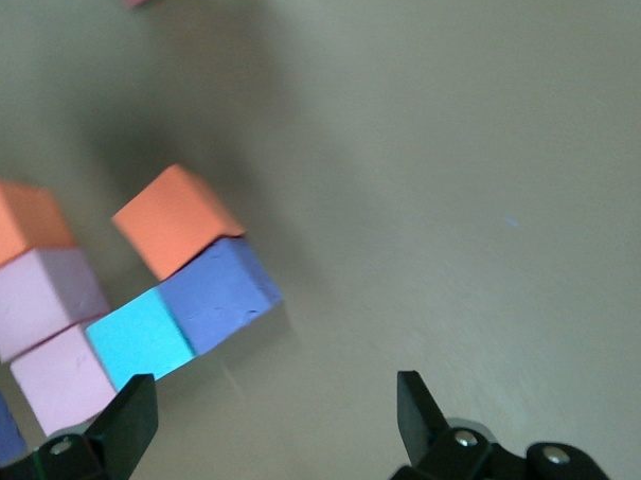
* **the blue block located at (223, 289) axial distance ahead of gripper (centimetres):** 13
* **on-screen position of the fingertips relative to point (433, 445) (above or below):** above
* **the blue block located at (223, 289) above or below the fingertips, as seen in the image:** above
